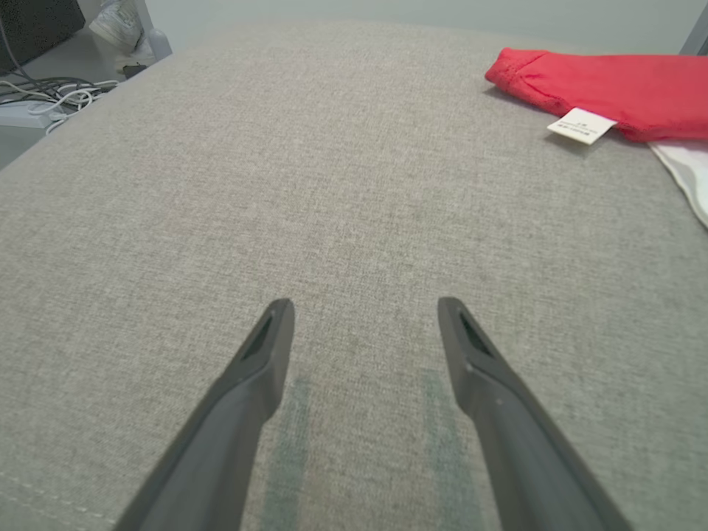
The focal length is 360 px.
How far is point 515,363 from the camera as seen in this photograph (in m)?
0.13

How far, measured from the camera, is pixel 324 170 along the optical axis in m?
0.19

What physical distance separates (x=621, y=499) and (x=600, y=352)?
0.159 feet

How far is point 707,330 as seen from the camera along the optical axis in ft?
0.41

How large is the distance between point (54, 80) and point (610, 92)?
1552 millimetres

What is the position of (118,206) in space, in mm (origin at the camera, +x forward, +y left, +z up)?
(189, 119, 30)

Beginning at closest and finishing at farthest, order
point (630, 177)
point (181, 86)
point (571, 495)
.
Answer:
point (571, 495) → point (630, 177) → point (181, 86)

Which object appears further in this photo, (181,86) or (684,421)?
(181,86)

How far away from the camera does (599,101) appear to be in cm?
19.9

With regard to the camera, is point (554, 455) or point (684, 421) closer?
point (554, 455)

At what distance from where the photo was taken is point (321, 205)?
176mm

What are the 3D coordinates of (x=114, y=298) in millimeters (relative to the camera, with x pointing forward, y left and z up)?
(156, 101, -14)

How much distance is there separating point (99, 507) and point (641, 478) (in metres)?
0.18

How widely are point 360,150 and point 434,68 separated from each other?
0.12 metres

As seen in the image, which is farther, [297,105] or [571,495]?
[297,105]

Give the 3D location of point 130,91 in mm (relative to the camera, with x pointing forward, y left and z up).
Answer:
(282, 169, 132)

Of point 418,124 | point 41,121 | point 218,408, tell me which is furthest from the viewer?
point 41,121

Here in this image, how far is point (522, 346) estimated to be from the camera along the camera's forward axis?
129mm

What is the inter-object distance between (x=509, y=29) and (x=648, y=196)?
570mm

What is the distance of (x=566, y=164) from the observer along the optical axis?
0.612ft

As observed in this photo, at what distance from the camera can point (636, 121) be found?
185mm

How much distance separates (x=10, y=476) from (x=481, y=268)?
0.629 ft

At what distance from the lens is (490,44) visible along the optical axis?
1.033 ft
